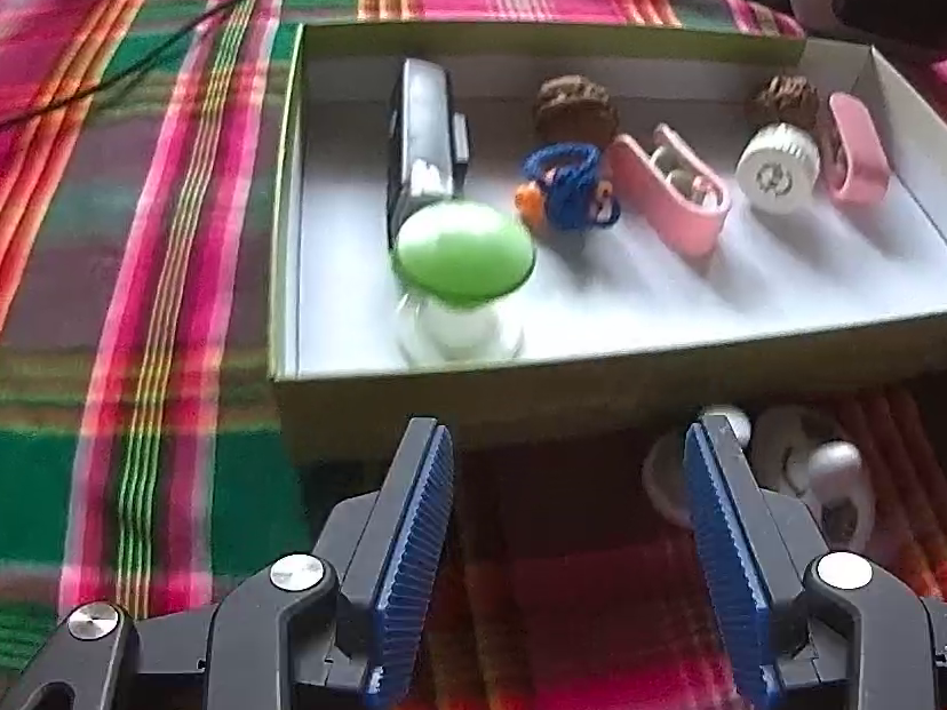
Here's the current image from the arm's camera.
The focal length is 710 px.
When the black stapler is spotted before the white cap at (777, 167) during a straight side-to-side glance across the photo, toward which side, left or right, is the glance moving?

right

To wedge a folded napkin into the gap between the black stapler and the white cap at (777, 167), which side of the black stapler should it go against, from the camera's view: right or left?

right

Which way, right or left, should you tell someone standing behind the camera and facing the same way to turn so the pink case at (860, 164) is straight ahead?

right

